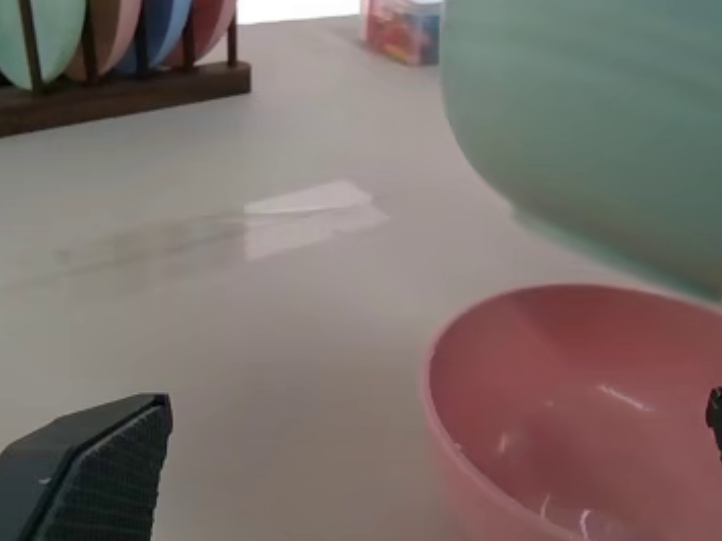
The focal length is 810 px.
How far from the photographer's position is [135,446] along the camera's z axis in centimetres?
8.9

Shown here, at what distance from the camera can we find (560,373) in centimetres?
29.8

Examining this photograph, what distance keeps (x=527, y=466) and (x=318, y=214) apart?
0.230m

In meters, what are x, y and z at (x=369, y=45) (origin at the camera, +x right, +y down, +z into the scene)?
(0.008, -0.215, 0.797)

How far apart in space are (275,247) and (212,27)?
0.254 meters

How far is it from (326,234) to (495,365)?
0.178m

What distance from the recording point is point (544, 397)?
0.294 m

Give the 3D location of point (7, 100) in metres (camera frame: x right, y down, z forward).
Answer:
(-0.235, -0.112, 0.548)

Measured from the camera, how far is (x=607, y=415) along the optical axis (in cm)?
29.3

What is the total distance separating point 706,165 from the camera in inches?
7.43

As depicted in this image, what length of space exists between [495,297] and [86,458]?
0.219 meters

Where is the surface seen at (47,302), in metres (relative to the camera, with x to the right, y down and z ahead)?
(-0.142, 0.015, 0.366)

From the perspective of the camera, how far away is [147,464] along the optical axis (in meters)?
0.094

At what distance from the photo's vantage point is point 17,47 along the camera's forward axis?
1.798 feet

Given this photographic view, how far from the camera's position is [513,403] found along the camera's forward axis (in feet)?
0.943

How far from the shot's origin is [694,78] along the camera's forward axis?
0.592 feet
